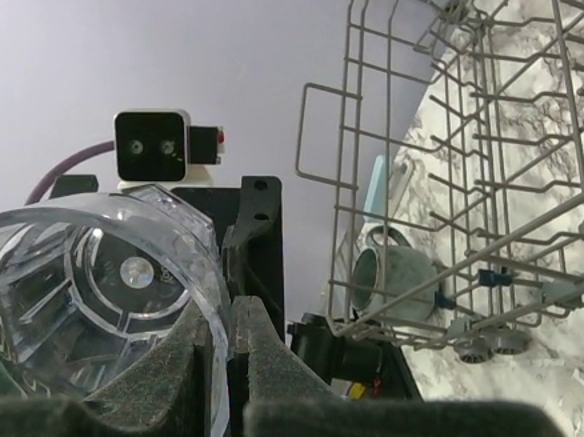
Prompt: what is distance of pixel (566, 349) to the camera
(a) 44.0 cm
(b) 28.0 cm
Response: a

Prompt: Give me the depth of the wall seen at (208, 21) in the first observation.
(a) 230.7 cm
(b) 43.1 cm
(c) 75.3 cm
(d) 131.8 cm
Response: c

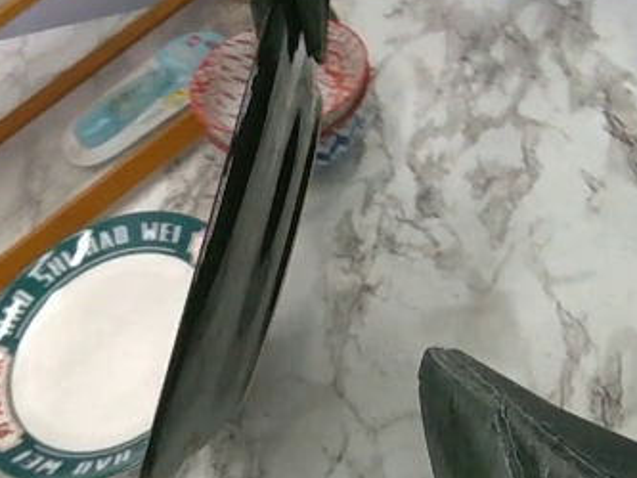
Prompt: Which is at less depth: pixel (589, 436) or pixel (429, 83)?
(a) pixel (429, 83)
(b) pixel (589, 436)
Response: b

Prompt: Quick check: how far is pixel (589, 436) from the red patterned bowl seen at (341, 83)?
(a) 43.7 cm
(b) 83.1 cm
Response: a

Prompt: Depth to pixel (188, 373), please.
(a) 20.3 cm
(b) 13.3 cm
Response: a

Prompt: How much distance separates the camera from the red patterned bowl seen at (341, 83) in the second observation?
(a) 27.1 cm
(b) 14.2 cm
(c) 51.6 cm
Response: c

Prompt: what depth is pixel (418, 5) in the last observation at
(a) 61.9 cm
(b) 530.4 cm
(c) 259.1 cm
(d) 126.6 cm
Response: a

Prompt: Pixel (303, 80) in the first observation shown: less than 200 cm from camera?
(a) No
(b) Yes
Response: b

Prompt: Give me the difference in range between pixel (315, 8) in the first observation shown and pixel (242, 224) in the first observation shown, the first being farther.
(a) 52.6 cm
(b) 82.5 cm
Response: a

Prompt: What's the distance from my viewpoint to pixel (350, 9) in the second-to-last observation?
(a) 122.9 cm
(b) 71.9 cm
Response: b

